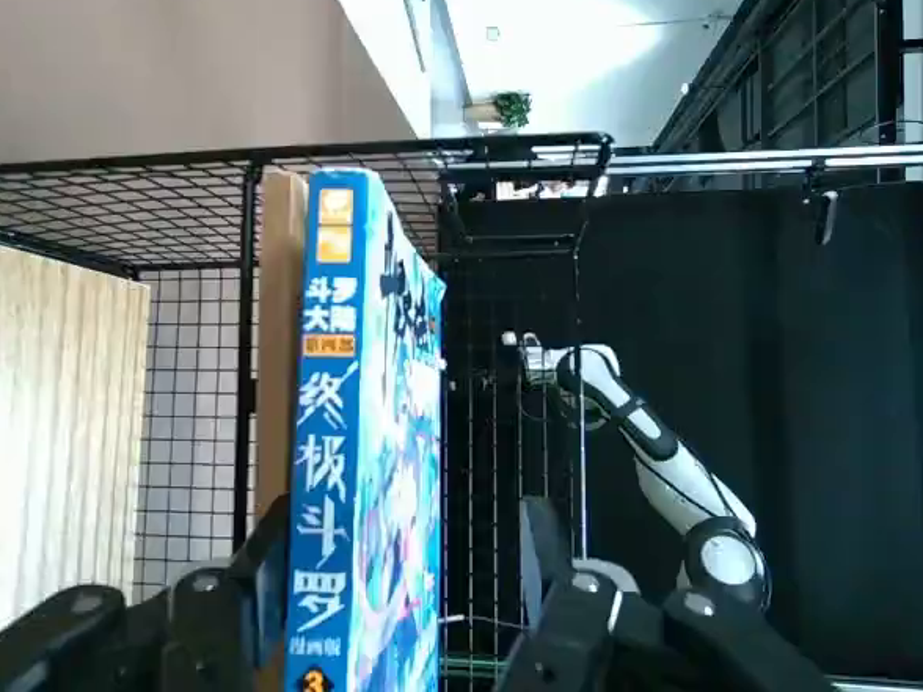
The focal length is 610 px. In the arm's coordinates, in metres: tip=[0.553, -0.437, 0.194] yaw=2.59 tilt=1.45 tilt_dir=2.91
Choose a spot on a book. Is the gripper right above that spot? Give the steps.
Book: at (357, 457)
Going straight down, the gripper lands at: (375, 520)
Offset right in the picture ≈ -0.023 m
Offset up in the picture ≈ 0.016 m
Picture right, in the arm's axes = (cos(yaw), sin(yaw)) = (cos(2.59), sin(2.59)) = (-0.852, 0.524)
Picture up, in the arm's axes = (-sin(yaw), cos(yaw)) = (-0.524, -0.852)
Move = offset right * picture right + offset up * picture up = -0.023 * (-0.852, 0.524) + 0.016 * (-0.524, -0.852) = (0.011, -0.026) m
Target = tip + move = (0.553, -0.437) + (0.011, -0.026) = (0.564, -0.463) m
Length of the move = sqrt(0.011^2 + (-0.026)^2) = 0.028 m
Lined up (within 0.02 m)? 0.028 >= 0.02, so no
